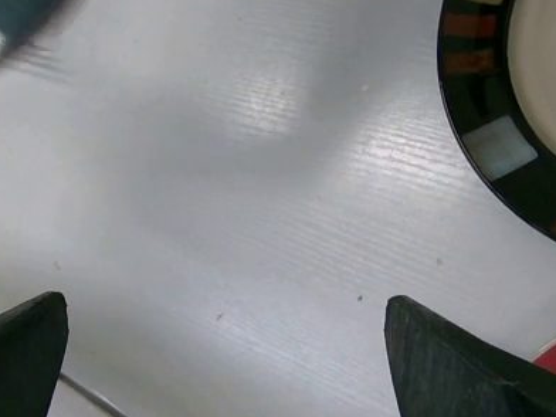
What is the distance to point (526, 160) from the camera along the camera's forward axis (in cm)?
27.8

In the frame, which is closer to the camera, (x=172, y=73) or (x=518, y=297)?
(x=518, y=297)

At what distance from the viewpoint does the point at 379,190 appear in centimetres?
33.0

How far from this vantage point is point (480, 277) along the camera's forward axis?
0.303 meters

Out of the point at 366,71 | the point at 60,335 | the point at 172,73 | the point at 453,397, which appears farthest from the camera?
the point at 172,73

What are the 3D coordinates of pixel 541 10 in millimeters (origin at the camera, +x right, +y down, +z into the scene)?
(129, -97, 284)

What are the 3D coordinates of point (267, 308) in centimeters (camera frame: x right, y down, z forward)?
(-0.7, 6.6, 36.3)

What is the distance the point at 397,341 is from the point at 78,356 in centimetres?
37.1

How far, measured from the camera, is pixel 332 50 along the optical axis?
0.345 m

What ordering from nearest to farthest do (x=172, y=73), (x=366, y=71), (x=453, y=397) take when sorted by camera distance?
(x=453, y=397) < (x=366, y=71) < (x=172, y=73)

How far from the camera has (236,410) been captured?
1.223ft

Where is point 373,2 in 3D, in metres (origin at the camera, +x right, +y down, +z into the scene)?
(0.056, -0.120, 0.334)

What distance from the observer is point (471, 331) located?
30.5cm

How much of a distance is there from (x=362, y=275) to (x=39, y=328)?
0.234 metres

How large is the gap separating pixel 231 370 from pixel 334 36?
0.227m

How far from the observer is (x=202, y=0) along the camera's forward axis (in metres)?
0.390

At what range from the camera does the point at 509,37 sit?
28.8 centimetres

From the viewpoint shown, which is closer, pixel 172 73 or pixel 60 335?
pixel 60 335

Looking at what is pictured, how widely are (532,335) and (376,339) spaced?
0.273 ft

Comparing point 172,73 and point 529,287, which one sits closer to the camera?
point 529,287

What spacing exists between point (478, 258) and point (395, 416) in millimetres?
104

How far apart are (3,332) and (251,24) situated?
304 millimetres

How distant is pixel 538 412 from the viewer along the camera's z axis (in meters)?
0.074
